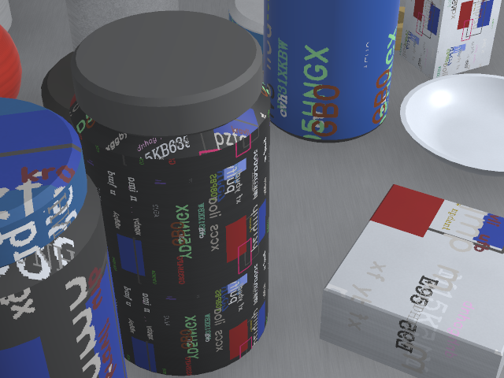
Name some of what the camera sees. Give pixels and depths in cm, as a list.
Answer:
- jar (179, 183): 26.7 cm

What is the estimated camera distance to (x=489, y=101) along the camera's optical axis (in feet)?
1.592

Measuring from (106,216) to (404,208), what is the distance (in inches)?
5.78

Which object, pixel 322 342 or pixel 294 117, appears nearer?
pixel 322 342

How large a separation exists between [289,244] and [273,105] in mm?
101

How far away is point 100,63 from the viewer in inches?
10.61

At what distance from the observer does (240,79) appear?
0.861ft

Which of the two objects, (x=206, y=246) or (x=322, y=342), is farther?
(x=322, y=342)

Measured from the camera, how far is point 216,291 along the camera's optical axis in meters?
0.303

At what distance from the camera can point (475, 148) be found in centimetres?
45.4

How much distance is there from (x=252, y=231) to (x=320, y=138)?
170mm

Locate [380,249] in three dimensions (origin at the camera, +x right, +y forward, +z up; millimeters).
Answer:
(55, 349, -26)

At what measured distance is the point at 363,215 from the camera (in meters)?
0.415

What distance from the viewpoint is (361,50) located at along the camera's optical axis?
42.8cm

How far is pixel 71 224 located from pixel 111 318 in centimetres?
3.9

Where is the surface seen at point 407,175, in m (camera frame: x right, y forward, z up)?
(0.084, 0.441, 0.007)

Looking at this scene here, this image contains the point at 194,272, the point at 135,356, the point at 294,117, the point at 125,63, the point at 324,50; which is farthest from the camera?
the point at 294,117

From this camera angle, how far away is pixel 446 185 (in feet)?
1.424
